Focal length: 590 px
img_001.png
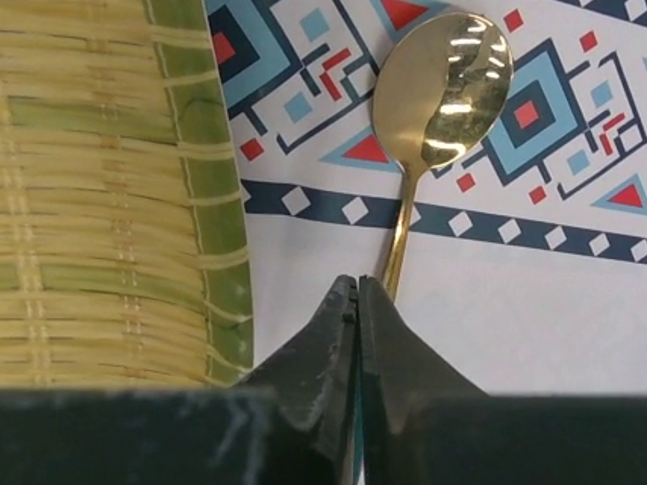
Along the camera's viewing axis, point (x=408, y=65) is 153 millimeters out.
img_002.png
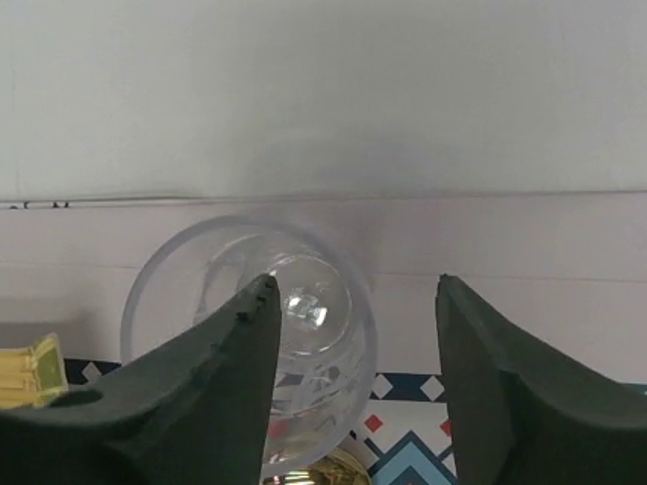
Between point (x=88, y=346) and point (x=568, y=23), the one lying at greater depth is point (x=88, y=346).
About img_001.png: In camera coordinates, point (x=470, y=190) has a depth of 186 millimeters.
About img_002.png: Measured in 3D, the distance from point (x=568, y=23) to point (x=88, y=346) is 209 millimeters.
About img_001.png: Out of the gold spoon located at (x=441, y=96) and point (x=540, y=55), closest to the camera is the gold spoon located at (x=441, y=96).
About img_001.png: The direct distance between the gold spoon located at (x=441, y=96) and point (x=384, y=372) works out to 87 millimeters.
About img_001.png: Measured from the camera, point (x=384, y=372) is 86 millimeters away.
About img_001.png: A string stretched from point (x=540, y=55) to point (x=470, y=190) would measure 46 millimeters.
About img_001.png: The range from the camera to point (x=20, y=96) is 138 millimeters.
